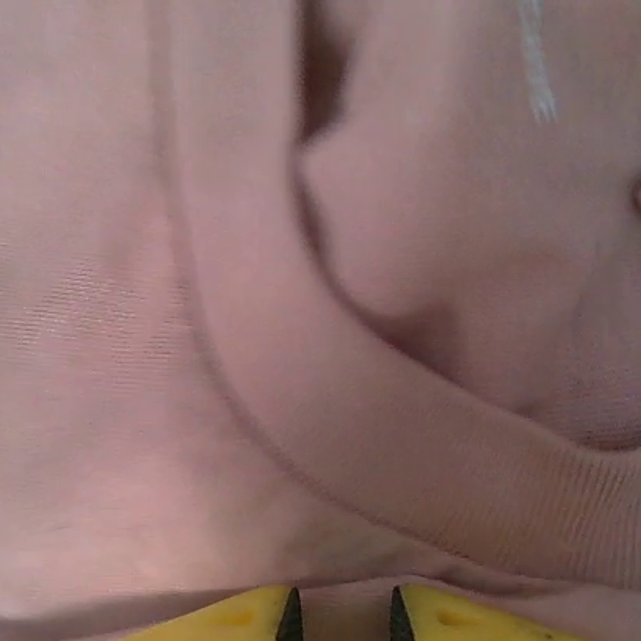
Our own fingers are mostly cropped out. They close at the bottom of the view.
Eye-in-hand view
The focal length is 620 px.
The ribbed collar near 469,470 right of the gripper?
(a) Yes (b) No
a
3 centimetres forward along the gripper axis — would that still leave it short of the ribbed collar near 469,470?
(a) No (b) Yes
a
